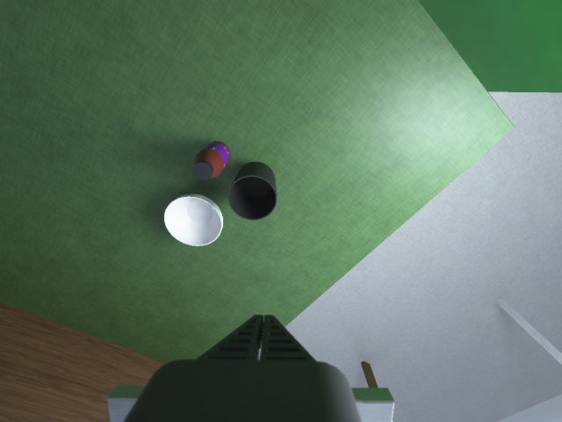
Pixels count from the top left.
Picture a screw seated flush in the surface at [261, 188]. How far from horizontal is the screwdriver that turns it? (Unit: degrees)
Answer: 90
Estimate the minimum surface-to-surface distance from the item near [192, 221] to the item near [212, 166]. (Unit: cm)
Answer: 6.2
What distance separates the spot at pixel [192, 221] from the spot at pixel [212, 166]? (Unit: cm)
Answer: 21.9
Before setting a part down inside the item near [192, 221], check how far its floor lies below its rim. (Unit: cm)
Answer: 5.0
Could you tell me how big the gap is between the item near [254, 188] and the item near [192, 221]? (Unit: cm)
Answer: 4.9
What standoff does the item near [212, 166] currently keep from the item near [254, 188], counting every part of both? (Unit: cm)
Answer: 2.8
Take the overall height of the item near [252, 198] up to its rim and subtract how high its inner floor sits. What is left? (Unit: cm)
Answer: 9.8
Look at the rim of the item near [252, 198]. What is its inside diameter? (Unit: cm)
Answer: 8.6
